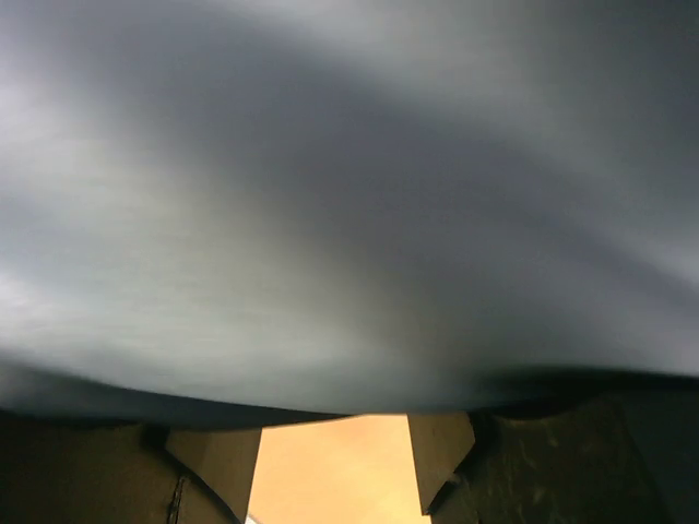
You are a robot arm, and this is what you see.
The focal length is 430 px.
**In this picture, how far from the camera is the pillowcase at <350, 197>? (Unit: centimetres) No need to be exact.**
2 cm

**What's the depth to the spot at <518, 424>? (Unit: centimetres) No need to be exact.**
4 cm

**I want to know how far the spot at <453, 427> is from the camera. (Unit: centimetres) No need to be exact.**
7 cm

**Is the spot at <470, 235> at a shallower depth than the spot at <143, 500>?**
yes

